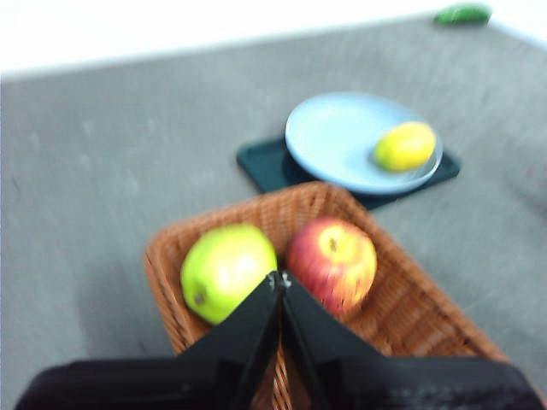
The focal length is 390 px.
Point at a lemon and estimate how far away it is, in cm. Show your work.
Location: (405, 147)
Edges: (380, 166), (431, 130)
Apparent size = √((431 - 380)² + (166 - 130)²) = 62 px
True size ≈ 7.6 cm
Distance = focal length · true size / apparent size = 390 · 7.6 / 62 = 47.8 cm
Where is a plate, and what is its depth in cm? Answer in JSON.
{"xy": [332, 136], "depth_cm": 55.6}
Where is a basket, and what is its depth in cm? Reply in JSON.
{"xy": [401, 317], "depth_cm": 31.5}
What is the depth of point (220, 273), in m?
0.281
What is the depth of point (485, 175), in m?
0.524
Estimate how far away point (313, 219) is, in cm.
38.7
